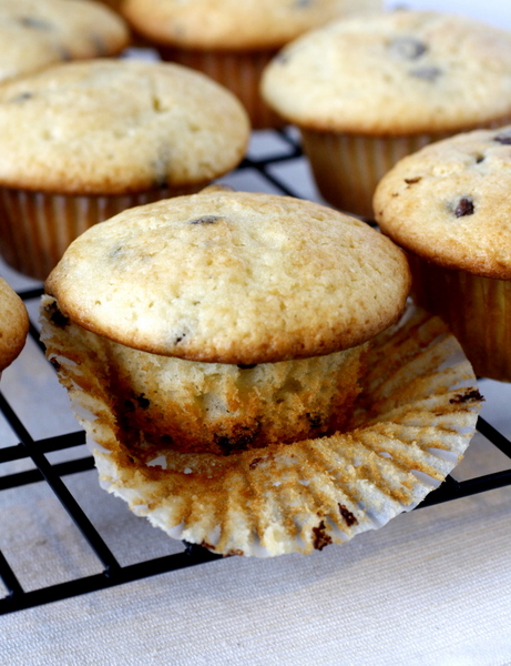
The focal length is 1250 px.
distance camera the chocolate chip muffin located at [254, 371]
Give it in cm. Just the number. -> 25.8
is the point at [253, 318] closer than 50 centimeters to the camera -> yes
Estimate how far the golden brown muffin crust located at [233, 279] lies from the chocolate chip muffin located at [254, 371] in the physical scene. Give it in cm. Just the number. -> 2.1
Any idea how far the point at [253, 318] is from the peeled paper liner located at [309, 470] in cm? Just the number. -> 3.3
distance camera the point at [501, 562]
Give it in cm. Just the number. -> 26.1
